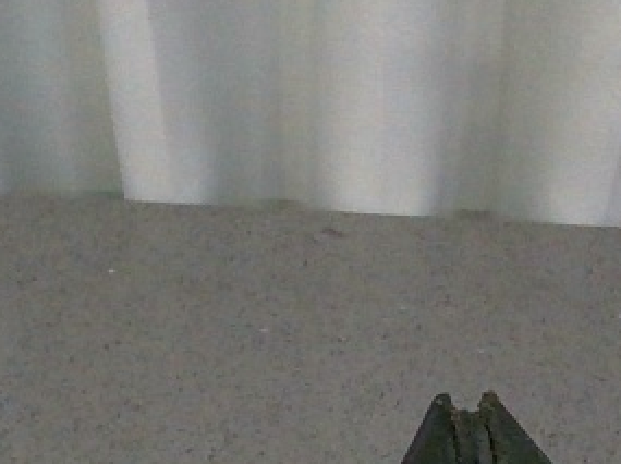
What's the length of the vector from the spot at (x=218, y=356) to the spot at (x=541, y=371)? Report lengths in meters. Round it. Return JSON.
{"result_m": 0.18}

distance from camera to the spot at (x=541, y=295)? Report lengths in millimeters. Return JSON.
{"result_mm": 525}

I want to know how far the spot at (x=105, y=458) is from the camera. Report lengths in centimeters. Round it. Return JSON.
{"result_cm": 41}

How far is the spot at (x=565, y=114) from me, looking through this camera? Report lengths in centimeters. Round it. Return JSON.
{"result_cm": 55}

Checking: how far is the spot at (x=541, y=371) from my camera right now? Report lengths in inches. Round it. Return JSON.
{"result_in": 18}

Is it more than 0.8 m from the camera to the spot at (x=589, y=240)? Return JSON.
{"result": false}

